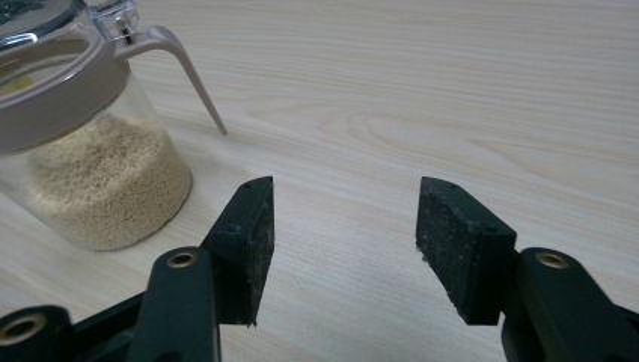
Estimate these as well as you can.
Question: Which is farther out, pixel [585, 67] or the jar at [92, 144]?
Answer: pixel [585, 67]

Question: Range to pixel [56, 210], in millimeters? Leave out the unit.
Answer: 153

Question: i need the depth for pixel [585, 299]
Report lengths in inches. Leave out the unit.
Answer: 2.2

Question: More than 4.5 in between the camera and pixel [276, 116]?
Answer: yes

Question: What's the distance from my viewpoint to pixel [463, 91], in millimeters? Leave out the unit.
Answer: 243

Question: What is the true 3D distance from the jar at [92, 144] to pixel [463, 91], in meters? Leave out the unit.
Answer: 0.235

